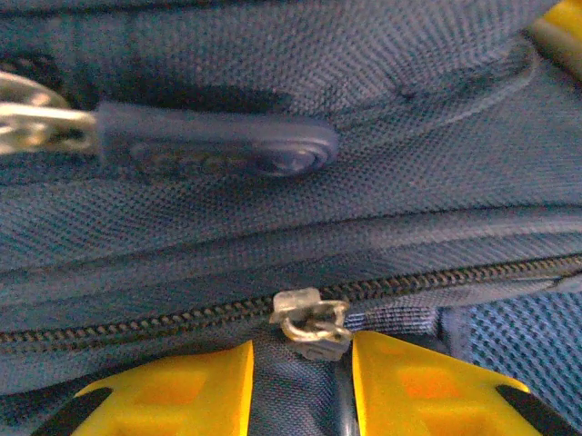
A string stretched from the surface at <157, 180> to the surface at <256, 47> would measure 0.028 m.
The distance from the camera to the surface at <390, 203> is 0.067 m.
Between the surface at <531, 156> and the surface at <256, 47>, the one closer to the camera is the surface at <256, 47>.
